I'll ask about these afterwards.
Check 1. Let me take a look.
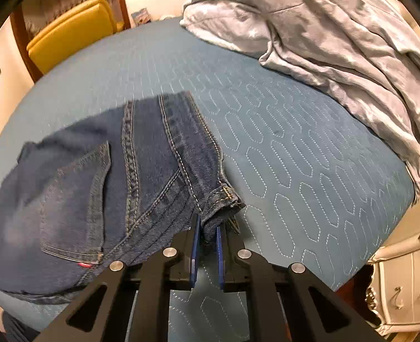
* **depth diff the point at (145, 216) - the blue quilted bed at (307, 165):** -4.8 cm
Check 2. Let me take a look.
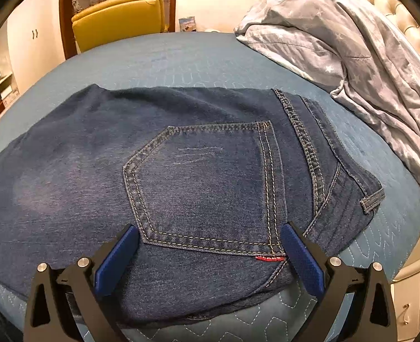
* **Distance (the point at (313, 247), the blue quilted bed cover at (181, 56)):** 55.2 cm
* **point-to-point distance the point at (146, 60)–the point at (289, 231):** 55.3 cm
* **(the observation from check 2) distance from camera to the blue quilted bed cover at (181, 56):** 43.7 cm
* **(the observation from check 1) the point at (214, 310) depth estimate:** 11.5 cm
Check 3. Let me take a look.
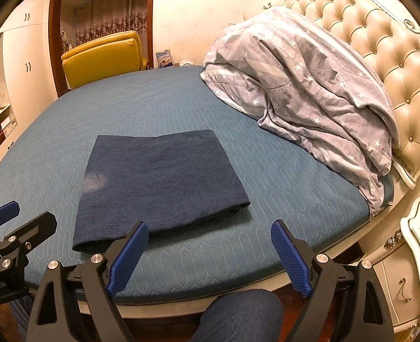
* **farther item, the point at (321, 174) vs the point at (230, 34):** the point at (230, 34)
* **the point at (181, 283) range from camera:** 23.3 cm
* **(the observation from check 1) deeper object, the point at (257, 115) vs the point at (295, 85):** the point at (295, 85)
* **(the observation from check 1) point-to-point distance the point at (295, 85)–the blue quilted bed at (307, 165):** 20.5 cm
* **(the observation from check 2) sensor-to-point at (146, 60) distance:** 41.9 cm
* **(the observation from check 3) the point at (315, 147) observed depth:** 46.4 cm
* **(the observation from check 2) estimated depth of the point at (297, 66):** 43.8 cm
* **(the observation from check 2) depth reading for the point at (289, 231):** 9.5 cm
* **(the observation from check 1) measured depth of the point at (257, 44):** 31.2 cm
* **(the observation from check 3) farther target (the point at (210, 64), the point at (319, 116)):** the point at (210, 64)
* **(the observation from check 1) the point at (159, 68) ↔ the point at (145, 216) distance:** 35.9 cm
